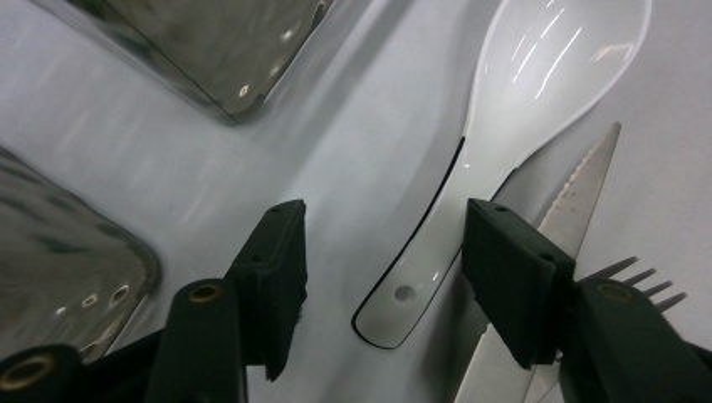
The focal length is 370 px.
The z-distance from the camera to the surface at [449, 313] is 4.7 inches.
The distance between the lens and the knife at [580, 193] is 4.1 inches.
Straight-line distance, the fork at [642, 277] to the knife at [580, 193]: 1.7 inches.
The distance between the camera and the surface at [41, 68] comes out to 4.8 inches.
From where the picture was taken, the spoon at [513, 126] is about 4.4 inches away.
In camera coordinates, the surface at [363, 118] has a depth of 4.8 inches.
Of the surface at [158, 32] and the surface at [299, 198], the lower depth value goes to the surface at [158, 32].
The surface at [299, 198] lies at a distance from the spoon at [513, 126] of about 2.8 inches.
